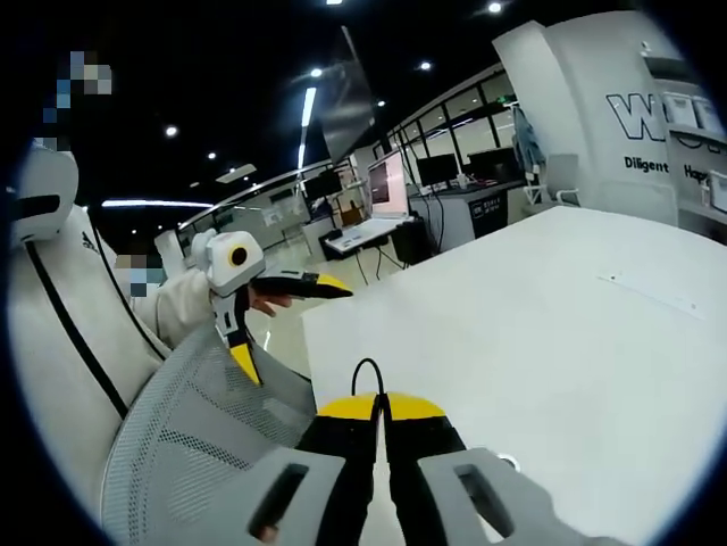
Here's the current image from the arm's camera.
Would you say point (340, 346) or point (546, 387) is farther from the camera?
Point (340, 346).
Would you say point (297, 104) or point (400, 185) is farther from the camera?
Point (297, 104).
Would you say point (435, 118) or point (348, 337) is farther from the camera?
Point (435, 118).
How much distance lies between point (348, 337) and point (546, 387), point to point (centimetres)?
35.3 centimeters.
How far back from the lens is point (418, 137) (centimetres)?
445.5 centimeters.
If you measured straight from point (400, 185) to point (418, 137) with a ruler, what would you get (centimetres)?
468.5 centimeters.
